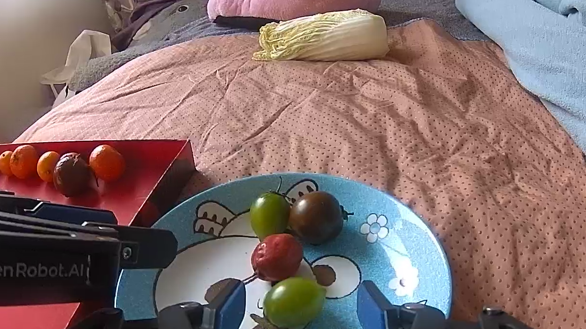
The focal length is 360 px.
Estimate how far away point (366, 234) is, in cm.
26.1
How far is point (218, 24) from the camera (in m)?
0.717
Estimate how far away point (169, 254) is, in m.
0.166
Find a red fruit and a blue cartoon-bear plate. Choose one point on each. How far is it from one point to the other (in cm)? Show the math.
Red fruit: at (276, 259), depth: about 22.4 cm
Blue cartoon-bear plate: at (384, 244), depth: about 25.0 cm
Gap in the image plane: about 7.4 cm
Depth gap = 25.0 - 22.4 = 2.6 cm
Total distance = sqrt(gap in the image plane^2 + depth gap^2) = sqrt(7.4^2 + 2.6^2) = 7.8 cm
